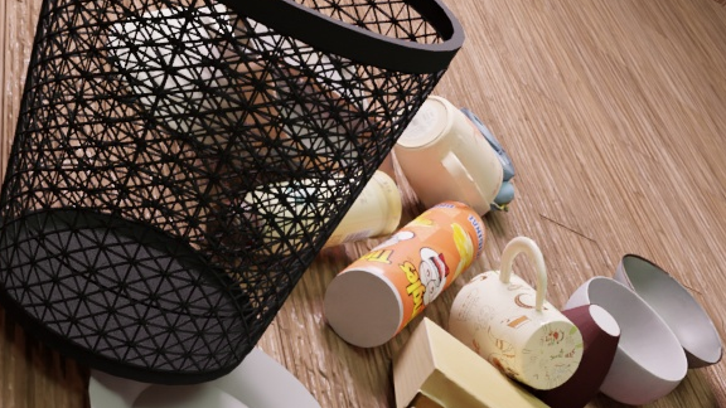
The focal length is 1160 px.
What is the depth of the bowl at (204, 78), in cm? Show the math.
Opposite edges: (107, 39), (280, 39)
True size across the view ≈ 14.5 cm
Size in pixels = 280 − 107 = 173 px
Distance = focal length × true size / size in pixels = 1160 × 14.5 / 173 = 97.2 cm
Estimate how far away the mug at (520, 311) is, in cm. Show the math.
Opposite edges: (476, 275), (573, 375)
True size across the view ≈ 11.3 cm
Size in pixels = √((573 − 476)² + (375 − 275)²) = 139 px
Distance = focal length × true size / size in pixels = 1160 × 11.3 / 139 = 94.3 cm
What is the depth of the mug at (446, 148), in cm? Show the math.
Opposite edges: (417, 110), (486, 214)
True size across the view ≈ 11.4 cm
Size in pixels = √((486 − 417)² + (214 − 110)²) = 125 px
Distance = focal length × true size / size in pixels = 1160 × 11.4 / 125 = 105.8 cm
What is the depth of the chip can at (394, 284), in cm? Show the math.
Opposite edges: (334, 331), (476, 213)
True size across the view ≈ 15.2 cm
Size in pixels = √((476 − 334)² + (331 − 213)²) = 185 px
Distance = focal length × true size / size in pixels = 1160 × 15.2 / 185 = 95.3 cm
